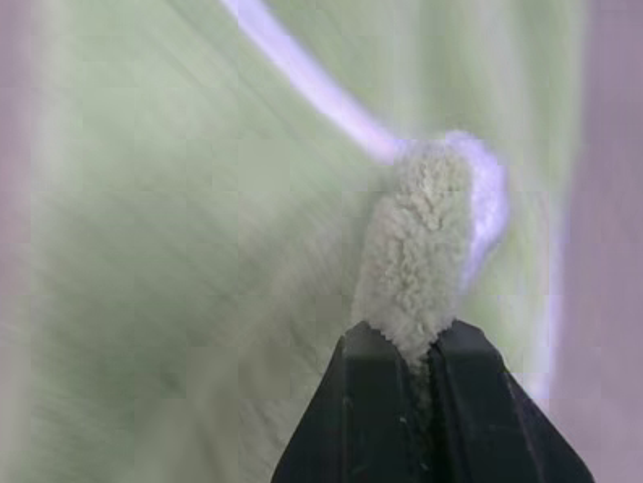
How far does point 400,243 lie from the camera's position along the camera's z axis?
0.276 feet

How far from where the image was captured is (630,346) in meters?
0.191

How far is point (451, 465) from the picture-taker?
0.208 feet

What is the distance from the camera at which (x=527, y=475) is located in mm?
61

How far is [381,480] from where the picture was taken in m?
0.060

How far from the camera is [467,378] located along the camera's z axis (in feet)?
0.236

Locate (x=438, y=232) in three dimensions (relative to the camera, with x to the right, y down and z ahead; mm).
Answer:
(16, -1, 85)

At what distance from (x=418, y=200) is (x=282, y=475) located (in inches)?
1.63

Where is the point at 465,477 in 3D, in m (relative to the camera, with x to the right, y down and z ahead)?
(0.014, 0.023, 0.061)

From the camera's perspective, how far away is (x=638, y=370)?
18.5 cm

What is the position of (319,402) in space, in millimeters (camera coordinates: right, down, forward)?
(0, 19, 73)

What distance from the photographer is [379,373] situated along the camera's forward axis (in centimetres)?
7.4

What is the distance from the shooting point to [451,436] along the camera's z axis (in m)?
0.066
